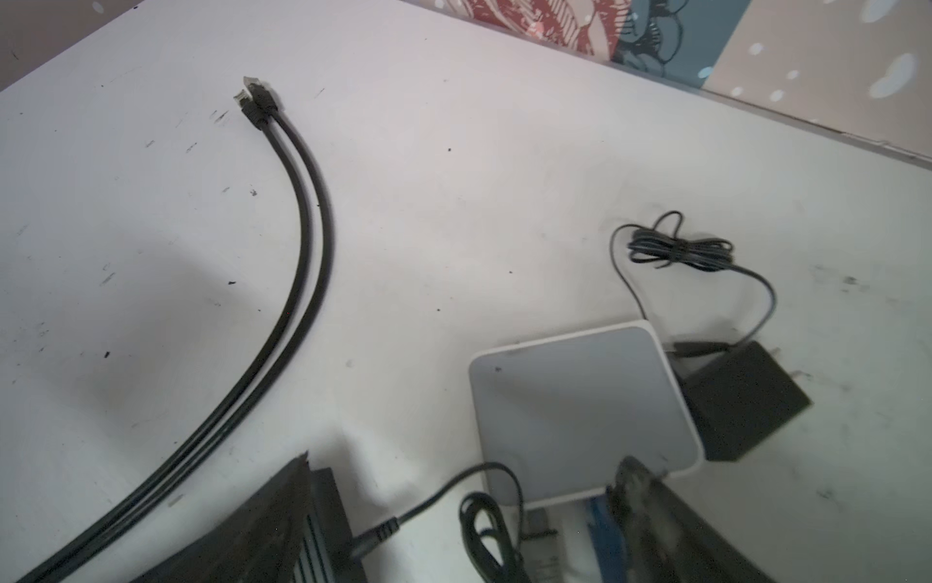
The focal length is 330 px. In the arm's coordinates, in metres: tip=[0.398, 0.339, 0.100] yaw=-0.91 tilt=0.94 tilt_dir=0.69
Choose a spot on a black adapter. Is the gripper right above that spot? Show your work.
Black adapter: at (746, 403)
Going straight down, the gripper lands at: (466, 469)
Gap right in the image ≈ 0.134 m
Gap up in the image ≈ 0.025 m
Image right, in the arm's axes = (cos(yaw), sin(yaw)) = (cos(-0.91), sin(-0.91)) = (0.614, -0.790)
Image up, in the arm's axes = (-sin(yaw), cos(yaw)) = (0.790, 0.614)
Move = gap right * image right + gap up * image up = 0.134 * (0.614, -0.790) + 0.025 * (0.790, 0.614) = (0.102, -0.091) m
New position = tip + move = (0.398, 0.339) + (0.102, -0.091) = (0.500, 0.248) m
Distance to move = sqrt(0.102^2 + (-0.091)^2) = 0.137 m
Lined up (within 0.02 m)? 0.137 >= 0.02, so no
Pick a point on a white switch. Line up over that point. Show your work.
White switch: at (580, 403)
Going straight down, the gripper lands at: (466, 469)
Gap right in the image ≈ 0.057 m
Gap up in the image ≈ 0.026 m
Image right, in the arm's axes = (cos(yaw), sin(yaw)) = (cos(-0.91), sin(-0.91)) = (0.614, -0.790)
Image up, in the arm's axes = (-sin(yaw), cos(yaw)) = (0.790, 0.614)
Move = gap right * image right + gap up * image up = 0.057 * (0.614, -0.790) + 0.026 * (0.790, 0.614) = (0.056, -0.029) m
New position = tip + move = (0.398, 0.339) + (0.056, -0.029) = (0.454, 0.310) m
Distance to move = sqrt(0.056^2 + (-0.029)^2) = 0.063 m
Lined up before moving (within 0.02 m)? 0.063 >= 0.02, so no
